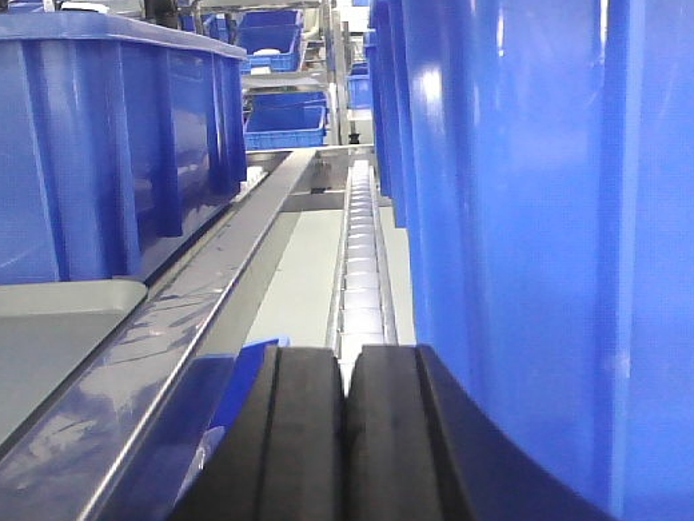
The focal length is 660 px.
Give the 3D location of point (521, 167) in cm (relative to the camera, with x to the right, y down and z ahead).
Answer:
(4.3, -2.3, 16.1)

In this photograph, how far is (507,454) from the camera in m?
0.082

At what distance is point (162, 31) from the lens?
45.2 cm

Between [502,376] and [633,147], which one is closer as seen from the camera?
[633,147]

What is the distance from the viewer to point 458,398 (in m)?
0.095

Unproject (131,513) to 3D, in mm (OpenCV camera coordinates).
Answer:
(-67, 78, 212)

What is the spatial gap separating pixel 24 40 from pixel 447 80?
28.6 cm

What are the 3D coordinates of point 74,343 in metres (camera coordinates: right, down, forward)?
(-0.134, 0.041, 0.331)

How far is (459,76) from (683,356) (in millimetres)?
97

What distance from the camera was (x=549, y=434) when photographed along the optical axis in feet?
0.645

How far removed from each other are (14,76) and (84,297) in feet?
0.420

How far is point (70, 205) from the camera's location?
1.271 feet

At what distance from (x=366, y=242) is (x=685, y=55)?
44.5cm

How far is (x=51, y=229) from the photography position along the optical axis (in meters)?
0.385

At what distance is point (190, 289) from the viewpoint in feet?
1.300

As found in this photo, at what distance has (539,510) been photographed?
0.072 m

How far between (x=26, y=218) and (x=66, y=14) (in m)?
0.121

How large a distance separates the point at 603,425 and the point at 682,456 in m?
0.026

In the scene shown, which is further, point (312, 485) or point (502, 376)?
point (502, 376)

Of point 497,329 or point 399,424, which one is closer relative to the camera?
point 399,424

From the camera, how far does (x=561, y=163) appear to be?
16.2 cm

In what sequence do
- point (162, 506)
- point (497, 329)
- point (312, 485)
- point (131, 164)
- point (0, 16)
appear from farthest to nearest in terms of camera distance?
point (131, 164)
point (0, 16)
point (162, 506)
point (497, 329)
point (312, 485)

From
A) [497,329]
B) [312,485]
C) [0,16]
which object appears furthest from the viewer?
[0,16]
